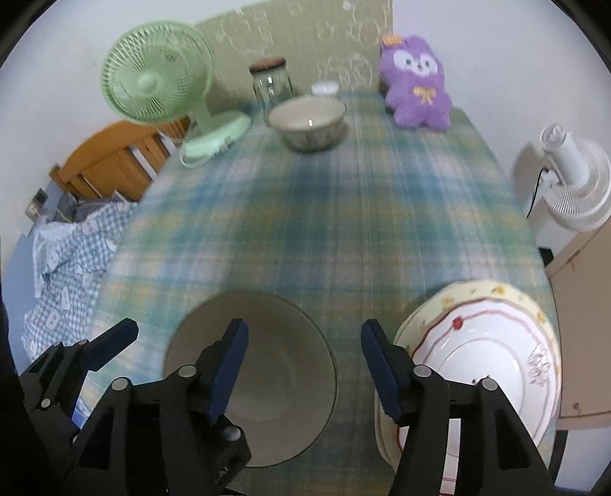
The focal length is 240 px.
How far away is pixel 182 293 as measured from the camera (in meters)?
0.281

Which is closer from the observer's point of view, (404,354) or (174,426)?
(174,426)

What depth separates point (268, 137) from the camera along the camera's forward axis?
0.438m

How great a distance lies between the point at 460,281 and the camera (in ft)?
0.750

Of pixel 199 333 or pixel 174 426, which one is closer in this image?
pixel 174 426

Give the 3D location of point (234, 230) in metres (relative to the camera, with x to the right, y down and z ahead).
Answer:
(-0.096, -0.025, 0.320)

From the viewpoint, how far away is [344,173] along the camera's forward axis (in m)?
0.345

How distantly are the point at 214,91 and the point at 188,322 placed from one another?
59.8 cm

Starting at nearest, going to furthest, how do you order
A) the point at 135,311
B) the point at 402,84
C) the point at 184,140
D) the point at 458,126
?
the point at 135,311 < the point at 402,84 < the point at 458,126 < the point at 184,140

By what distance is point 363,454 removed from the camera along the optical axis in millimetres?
156

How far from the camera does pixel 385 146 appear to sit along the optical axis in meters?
0.368

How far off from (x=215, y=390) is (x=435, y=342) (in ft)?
0.542

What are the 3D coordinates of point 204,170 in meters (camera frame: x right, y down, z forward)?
(-0.191, -0.150, 0.417)

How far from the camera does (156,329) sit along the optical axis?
0.849 ft

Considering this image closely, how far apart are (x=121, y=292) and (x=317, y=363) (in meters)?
0.343

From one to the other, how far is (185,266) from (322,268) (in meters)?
0.187

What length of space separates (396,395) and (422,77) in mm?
485

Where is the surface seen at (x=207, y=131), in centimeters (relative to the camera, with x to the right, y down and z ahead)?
(-21.7, -26.4, 46.4)

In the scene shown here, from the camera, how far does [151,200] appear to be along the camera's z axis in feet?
1.340

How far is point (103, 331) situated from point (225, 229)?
26.6cm

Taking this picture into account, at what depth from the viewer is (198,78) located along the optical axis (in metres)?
0.296

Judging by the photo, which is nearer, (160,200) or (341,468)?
(341,468)

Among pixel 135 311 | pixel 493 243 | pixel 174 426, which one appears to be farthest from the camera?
pixel 135 311
